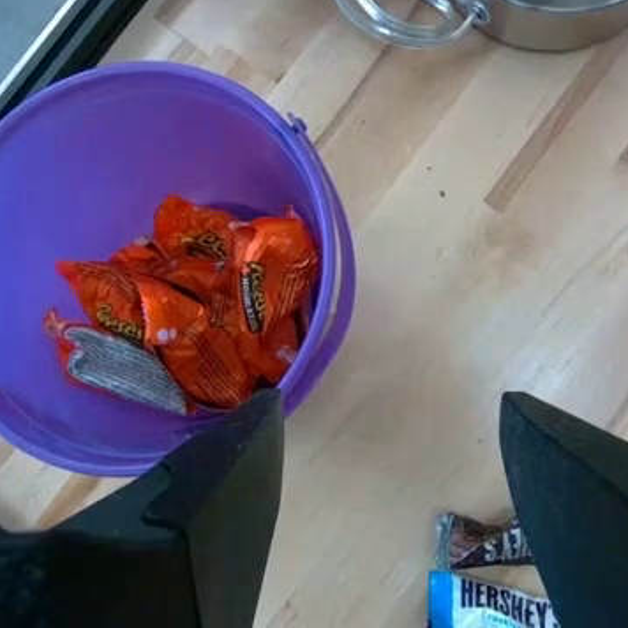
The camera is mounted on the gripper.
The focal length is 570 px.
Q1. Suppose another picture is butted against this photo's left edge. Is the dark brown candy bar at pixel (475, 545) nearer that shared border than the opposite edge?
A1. No

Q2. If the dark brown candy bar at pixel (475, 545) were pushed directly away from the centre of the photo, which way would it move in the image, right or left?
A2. Right

